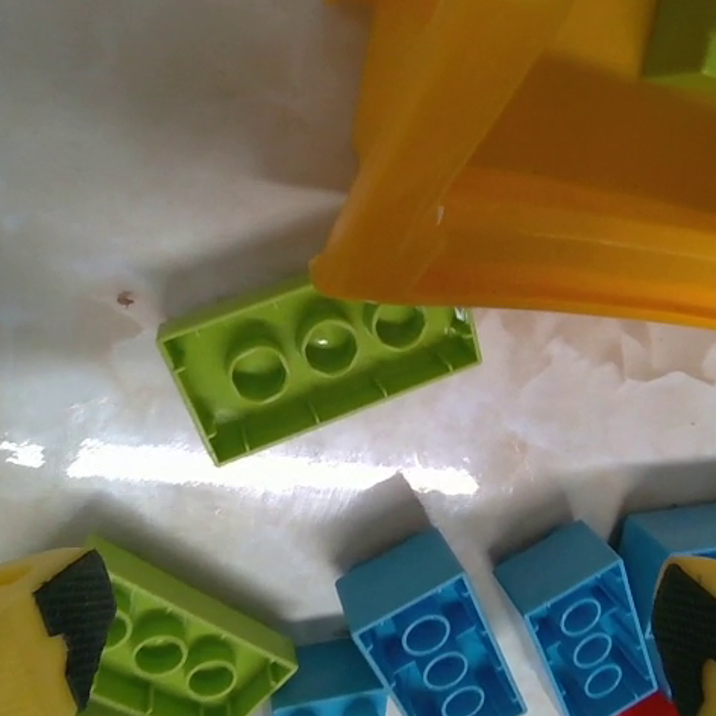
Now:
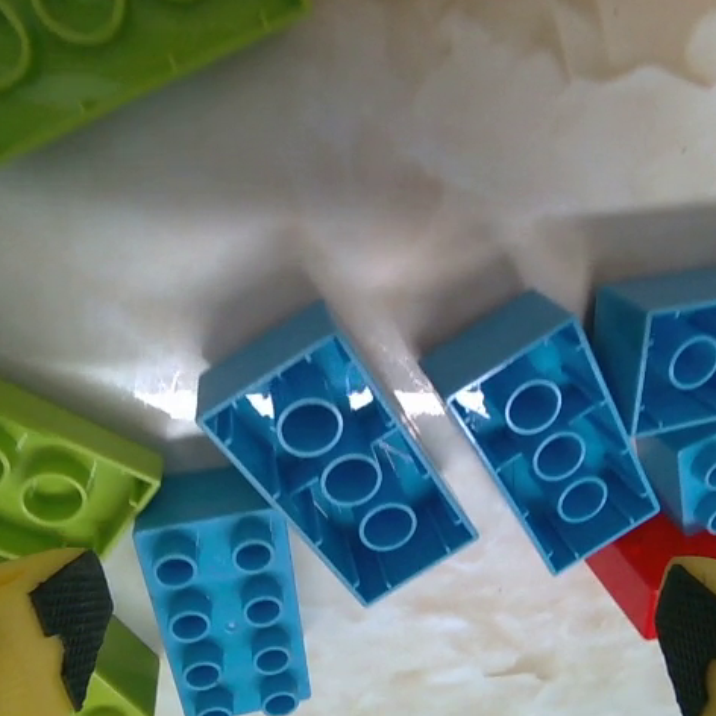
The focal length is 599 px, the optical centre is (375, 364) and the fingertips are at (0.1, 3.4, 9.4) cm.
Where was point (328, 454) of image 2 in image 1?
[434, 653]
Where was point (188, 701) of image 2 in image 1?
out of view
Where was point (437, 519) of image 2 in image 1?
[495, 694]
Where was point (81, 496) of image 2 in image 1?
[232, 676]
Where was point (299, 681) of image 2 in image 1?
out of view
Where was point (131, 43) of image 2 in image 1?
[357, 378]
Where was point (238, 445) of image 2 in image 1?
[375, 648]
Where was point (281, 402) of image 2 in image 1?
[410, 617]
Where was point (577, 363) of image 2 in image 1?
[616, 588]
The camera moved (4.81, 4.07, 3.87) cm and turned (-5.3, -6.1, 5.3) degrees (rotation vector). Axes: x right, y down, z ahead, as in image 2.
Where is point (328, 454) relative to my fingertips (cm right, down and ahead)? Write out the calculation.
Same point in image 1: (434, 653)
Lens distortion: small
Without the rotation = (434, 653) rotated by (5.3, 6.1, -5.3) degrees = (519, 583)
Parallax in x = 519 - 328 = 191 px
Pixels from centre = 519 - 375 = 144 px
Depth = (focal length × move right - pixels from centre × move ahead) / parallax = (599 × 4.81 - 144 × 3.87) / 191 = (2881.19 - 557.28) / 191 = 2323.91 / 191 = 12.2 cm
Right of the camera = (x - centre x) × depth / focal length = (328 - 375) × 12.2 / 599 = -1.0 cm
Down from the camera = (y - centre y) × depth / focal length = (454 - 364) × 12.2 / 599 = 1.8 cm
Offset = (right, down, depth) - fingertips = (-1.0, 1.8, 12.2) - (0.1, 3.4, 9.4) = (-1.1, -1.6, 2.8) cm
Between the fingers? no
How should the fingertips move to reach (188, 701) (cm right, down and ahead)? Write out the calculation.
Same point in image 1: out of view, so can't triangulate
Depth ≈ 14.4 cm
Right of the camera = (x - centre x) × depth / focal length = (188 - 375) × 14.4 / 599 = -4.5 cm
Down from the camera = (y - centre y) × depth / focal length = (701 - 364) × 14.4 / 599 = 8.1 cm
Offset = (right, down, depth) - fingertips = (-4.5, 8.1, 14.4) - (0.1, 3.4, 9.4) = (-4.6, 4.7, 5.0) cm
Between the fingers? no
